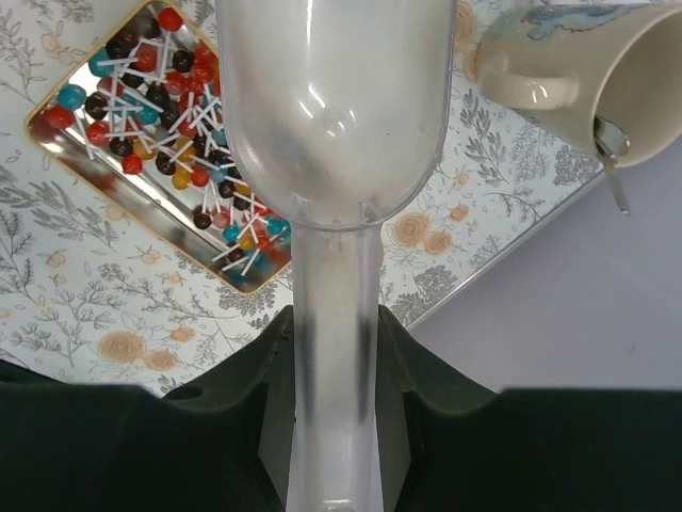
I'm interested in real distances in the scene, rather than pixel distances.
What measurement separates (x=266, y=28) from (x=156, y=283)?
1.047 feet

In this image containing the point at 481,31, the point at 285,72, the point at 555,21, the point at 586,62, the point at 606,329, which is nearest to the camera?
the point at 285,72

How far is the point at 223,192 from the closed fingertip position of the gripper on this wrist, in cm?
21.4

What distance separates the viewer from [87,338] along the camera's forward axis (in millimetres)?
378

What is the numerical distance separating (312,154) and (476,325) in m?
0.440

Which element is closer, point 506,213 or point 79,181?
point 79,181

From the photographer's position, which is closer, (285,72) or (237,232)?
(285,72)

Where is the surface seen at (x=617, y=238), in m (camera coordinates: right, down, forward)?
(0.306, -0.025, 0.460)

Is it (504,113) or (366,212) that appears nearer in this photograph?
(366,212)

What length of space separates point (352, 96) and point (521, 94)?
0.194 metres

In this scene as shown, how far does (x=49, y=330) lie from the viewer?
0.361 metres

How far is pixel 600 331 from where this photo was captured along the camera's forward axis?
0.418 m

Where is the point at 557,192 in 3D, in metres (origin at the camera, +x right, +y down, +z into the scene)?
(0.241, -0.076, 0.464)

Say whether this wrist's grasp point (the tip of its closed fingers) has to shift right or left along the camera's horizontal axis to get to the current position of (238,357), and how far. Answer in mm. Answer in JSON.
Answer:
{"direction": "left", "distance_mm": 22}

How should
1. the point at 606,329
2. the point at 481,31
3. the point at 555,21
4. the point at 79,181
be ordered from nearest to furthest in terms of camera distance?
the point at 555,21, the point at 79,181, the point at 481,31, the point at 606,329

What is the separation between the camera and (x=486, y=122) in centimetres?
38.5

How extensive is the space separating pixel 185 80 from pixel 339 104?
0.221m

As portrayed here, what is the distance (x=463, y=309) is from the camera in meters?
0.517

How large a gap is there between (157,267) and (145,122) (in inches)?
5.10

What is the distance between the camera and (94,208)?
31.8 cm

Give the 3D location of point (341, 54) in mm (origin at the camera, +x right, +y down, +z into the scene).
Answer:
(0, -48, 97)

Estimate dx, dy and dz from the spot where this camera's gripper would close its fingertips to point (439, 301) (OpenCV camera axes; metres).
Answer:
(0.119, 0.029, 0.351)

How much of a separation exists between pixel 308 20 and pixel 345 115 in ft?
0.073

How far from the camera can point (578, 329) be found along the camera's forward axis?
1.417 feet

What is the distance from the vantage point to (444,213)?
42.9 centimetres

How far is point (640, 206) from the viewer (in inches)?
18.30

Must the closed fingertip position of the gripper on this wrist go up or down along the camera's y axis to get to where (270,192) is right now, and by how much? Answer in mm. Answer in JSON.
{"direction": "up", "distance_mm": 37}
